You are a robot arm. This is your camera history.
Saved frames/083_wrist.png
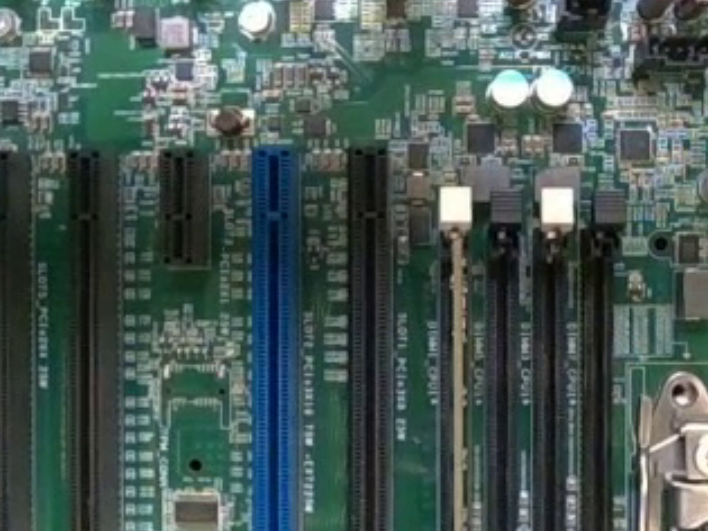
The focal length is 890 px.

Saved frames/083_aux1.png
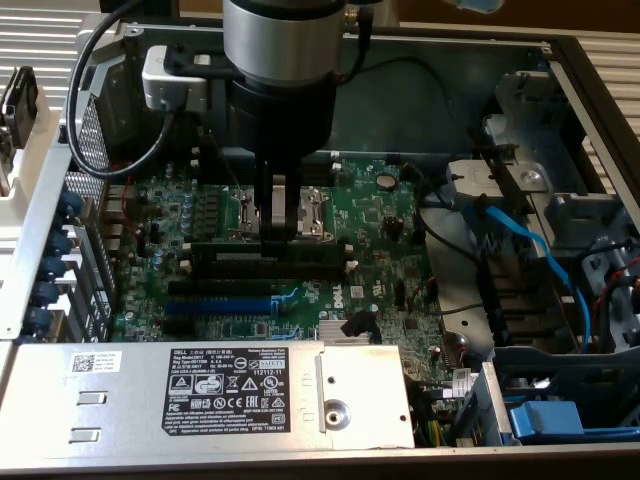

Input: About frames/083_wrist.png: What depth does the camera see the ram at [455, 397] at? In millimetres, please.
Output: 187 millimeters.
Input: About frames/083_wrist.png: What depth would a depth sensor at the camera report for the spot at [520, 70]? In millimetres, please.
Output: 196 millimeters.
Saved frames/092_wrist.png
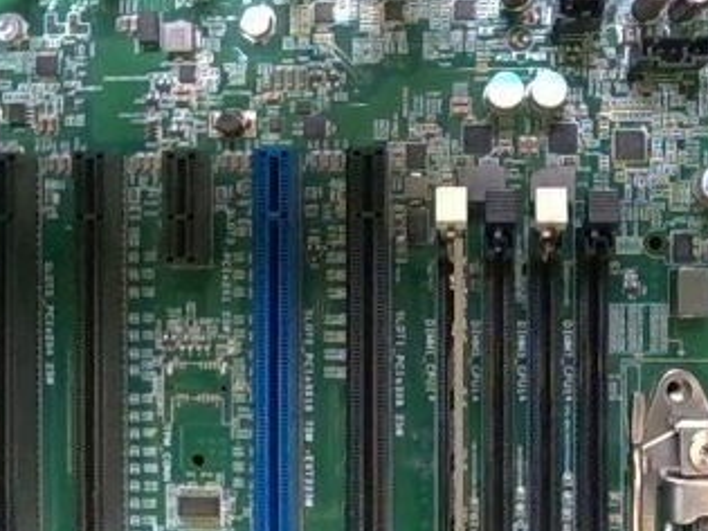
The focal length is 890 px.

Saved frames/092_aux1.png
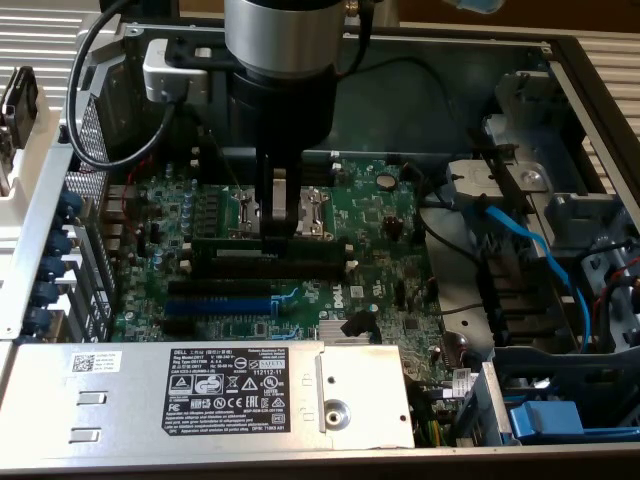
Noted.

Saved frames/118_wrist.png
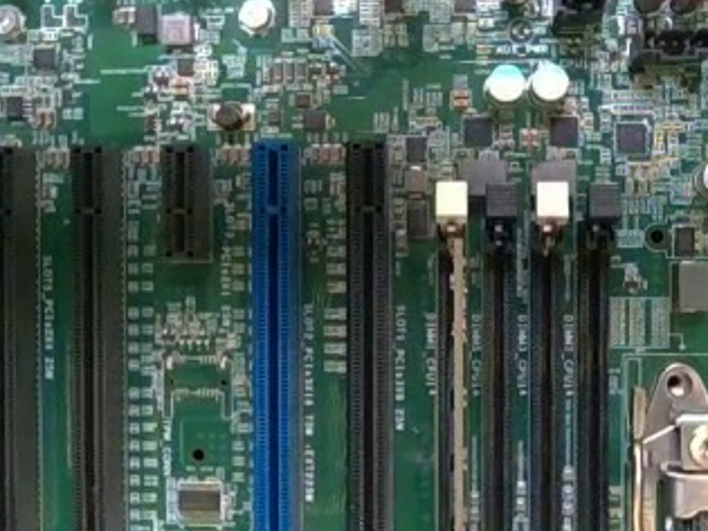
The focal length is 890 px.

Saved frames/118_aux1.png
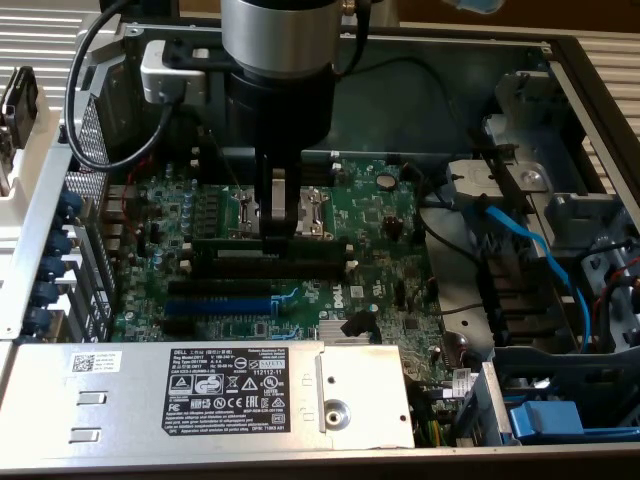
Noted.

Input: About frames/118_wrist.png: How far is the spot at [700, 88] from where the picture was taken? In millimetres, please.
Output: 193 millimeters.
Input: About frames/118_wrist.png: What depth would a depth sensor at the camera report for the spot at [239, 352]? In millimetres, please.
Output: 204 millimeters.
